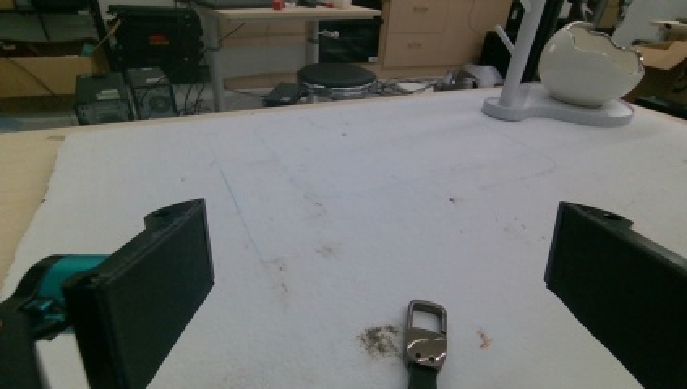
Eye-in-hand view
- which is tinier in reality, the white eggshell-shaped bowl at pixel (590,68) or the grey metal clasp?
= grey metal clasp
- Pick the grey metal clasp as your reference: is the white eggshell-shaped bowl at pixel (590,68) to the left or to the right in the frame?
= right
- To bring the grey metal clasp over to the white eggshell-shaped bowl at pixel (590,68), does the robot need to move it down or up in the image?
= up
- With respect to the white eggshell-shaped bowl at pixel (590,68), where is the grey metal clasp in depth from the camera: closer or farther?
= closer
